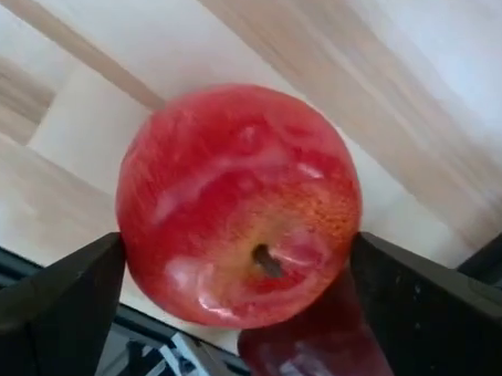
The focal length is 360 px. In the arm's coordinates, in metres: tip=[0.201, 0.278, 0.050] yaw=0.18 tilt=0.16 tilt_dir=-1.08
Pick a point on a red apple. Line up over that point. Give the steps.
Red apple: pixel (240, 207)
Where the gripper would land: (238, 247)
Offset right in the picture ≈ -0.001 m
Offset up in the picture ≈ 0.022 m
Picture right, in the arm's axes = (cos(yaw), sin(yaw)) = (cos(0.18), sin(0.18)) = (0.984, 0.179)
Picture up, in the arm's axes = (-sin(yaw), cos(yaw)) = (-0.179, 0.984)
Move = offset right × picture right + offset up × picture up = -0.001 × (0.984, 0.179) + 0.022 × (-0.179, 0.984) = (-0.005, 0.021) m
New position = tip + move = (0.201, 0.278) + (-0.005, 0.021) = (0.196, 0.299) m
Length of the move = √((-0.005)² + 0.021²) = 0.022 m
Lined up already (within 0.02 m)? 0.022 ≥ 0.02, so no
